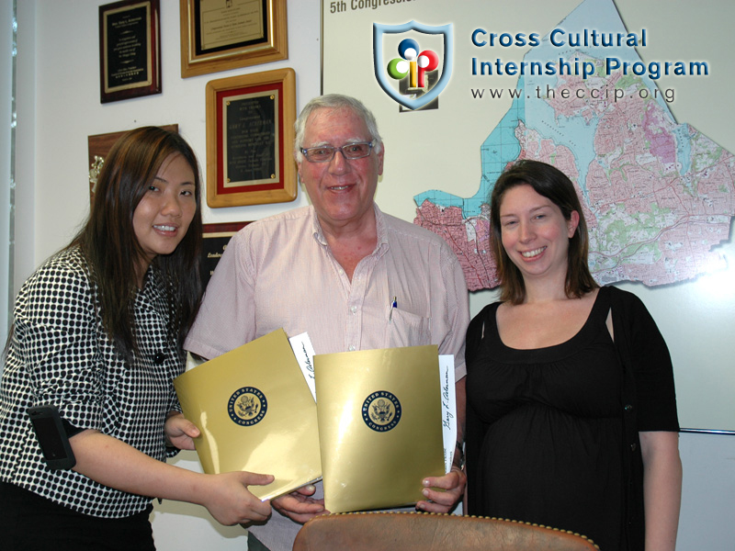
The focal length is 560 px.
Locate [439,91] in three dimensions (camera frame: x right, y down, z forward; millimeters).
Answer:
(268, -683, 2080)

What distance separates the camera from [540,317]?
1558mm

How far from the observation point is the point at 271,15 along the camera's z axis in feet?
7.50

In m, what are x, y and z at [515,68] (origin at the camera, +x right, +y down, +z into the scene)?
(0.52, -0.73, 1.98)

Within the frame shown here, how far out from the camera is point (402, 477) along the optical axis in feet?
4.27

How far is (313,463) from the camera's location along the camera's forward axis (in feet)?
4.22

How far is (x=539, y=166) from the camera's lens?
5.25 ft

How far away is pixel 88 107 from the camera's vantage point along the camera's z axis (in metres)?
2.73

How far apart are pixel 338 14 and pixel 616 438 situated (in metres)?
1.81

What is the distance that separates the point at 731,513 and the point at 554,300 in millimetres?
919

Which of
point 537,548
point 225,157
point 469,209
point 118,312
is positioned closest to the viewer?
point 537,548

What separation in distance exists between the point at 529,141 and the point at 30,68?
2476 millimetres

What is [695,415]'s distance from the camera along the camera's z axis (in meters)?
1.79

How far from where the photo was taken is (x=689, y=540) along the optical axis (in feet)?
5.88

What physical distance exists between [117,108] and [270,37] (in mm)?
895

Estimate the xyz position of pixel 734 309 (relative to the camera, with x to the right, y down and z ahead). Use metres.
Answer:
(1.16, 0.11, 1.77)

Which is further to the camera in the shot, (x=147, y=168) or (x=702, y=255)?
(x=702, y=255)

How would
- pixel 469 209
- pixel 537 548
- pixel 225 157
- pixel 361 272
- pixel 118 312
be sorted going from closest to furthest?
pixel 537 548
pixel 118 312
pixel 361 272
pixel 469 209
pixel 225 157

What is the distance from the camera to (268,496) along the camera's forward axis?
1248 mm

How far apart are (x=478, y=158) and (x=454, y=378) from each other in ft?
3.07

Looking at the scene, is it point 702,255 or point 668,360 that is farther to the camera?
point 702,255

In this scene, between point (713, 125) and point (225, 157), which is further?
point (225, 157)

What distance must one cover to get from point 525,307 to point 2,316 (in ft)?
8.07
